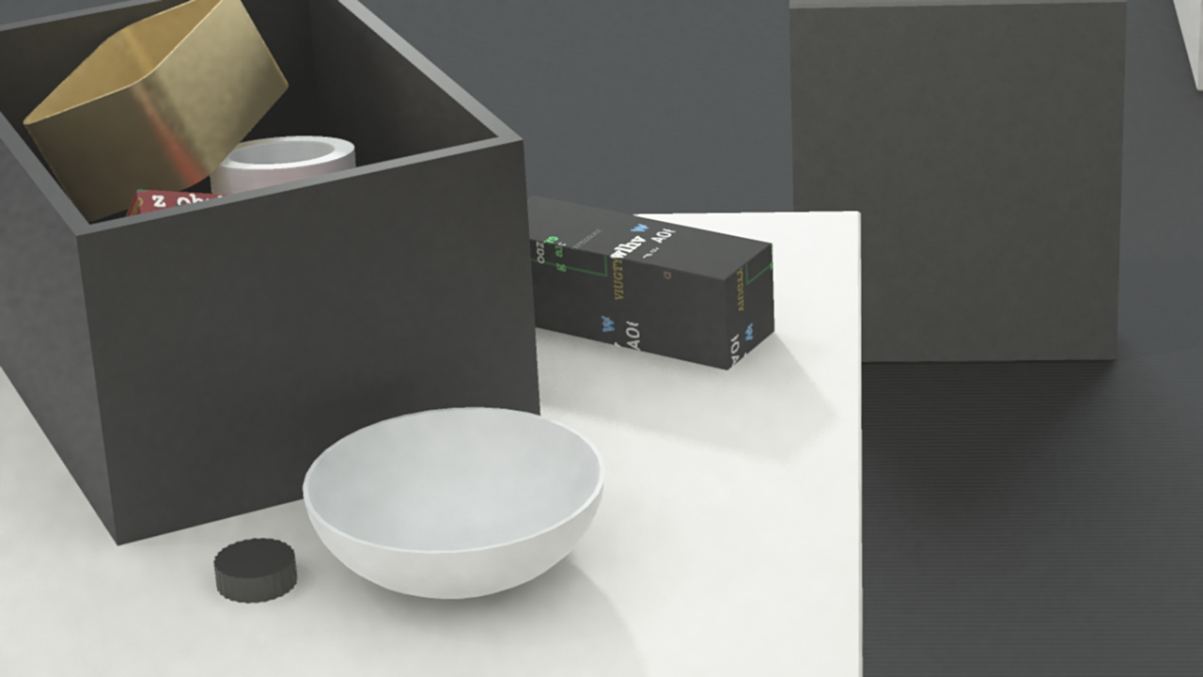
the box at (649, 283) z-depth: 2.19 metres
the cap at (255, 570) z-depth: 1.93 metres
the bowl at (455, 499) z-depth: 2.02 metres
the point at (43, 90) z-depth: 2.28 metres
